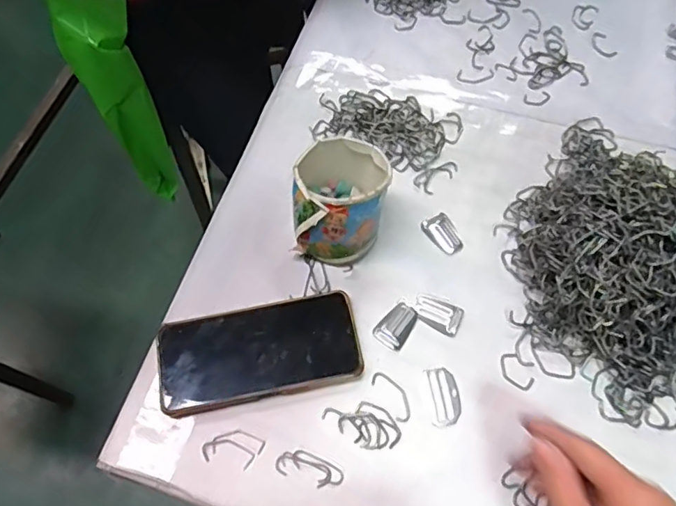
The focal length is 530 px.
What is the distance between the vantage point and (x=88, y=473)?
115.9 cm

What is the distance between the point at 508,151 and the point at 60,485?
1.153 metres

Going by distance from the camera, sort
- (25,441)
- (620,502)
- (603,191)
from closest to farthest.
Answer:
(620,502)
(603,191)
(25,441)

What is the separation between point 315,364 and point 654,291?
0.907 ft

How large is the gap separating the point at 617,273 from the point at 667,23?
368 millimetres

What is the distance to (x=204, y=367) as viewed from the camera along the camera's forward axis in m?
0.445

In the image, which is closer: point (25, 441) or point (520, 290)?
point (520, 290)

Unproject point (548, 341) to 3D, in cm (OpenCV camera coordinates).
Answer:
(18.0, 7.6, 45.8)

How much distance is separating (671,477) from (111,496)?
1.096m

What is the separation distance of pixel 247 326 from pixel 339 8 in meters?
0.418

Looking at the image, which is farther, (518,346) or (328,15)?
(328,15)

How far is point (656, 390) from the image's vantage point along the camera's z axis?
17.14 inches

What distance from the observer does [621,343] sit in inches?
16.90

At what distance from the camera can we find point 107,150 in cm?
148.9

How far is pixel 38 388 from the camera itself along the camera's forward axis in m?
1.042

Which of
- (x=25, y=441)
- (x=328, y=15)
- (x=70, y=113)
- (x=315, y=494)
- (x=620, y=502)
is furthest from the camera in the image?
(x=70, y=113)

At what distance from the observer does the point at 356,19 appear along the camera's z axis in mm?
641

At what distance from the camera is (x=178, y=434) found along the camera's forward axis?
431mm

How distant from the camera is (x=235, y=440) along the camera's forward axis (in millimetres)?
430

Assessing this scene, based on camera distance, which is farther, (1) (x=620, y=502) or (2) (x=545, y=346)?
(2) (x=545, y=346)

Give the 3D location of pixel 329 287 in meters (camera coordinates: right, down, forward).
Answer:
(-0.007, 0.032, 0.484)

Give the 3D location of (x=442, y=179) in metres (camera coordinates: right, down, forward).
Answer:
(0.105, -0.074, 0.538)

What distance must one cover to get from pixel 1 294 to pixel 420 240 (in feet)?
4.520
